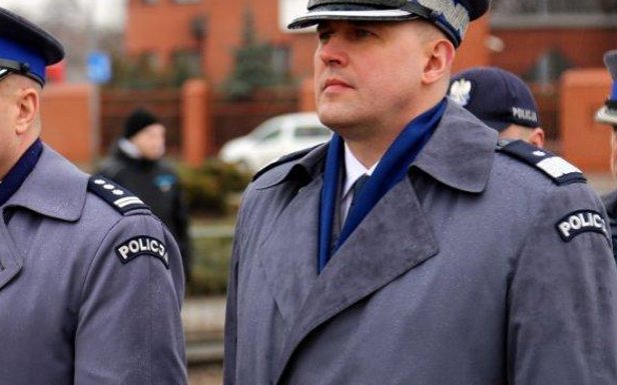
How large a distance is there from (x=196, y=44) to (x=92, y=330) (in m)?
50.9

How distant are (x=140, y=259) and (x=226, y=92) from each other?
121ft

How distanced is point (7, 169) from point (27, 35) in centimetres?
37

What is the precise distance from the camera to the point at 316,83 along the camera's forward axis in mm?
3075

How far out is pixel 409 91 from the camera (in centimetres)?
309

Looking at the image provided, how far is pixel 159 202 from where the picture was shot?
9.67 meters

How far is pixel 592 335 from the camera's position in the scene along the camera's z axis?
283cm

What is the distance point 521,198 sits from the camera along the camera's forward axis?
296 cm

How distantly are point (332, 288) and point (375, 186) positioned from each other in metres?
0.27

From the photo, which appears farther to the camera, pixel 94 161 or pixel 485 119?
pixel 94 161

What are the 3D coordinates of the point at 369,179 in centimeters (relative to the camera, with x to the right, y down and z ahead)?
(14, -3, 314)

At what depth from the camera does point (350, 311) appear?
2978 mm

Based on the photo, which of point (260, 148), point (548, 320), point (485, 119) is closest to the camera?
point (548, 320)

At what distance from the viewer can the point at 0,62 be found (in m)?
3.69

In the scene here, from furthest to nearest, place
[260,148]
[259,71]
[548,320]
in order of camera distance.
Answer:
1. [259,71]
2. [260,148]
3. [548,320]

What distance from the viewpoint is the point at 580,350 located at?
111 inches

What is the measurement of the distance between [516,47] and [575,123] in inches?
583

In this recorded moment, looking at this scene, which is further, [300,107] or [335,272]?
[300,107]

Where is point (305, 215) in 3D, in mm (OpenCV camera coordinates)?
(-6, 53, 3192)

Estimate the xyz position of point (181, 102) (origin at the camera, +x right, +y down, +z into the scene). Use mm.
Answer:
(-3635, -2588, 39584)

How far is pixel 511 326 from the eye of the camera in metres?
2.85

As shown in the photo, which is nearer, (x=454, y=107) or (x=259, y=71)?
(x=454, y=107)

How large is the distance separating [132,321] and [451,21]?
1.09m
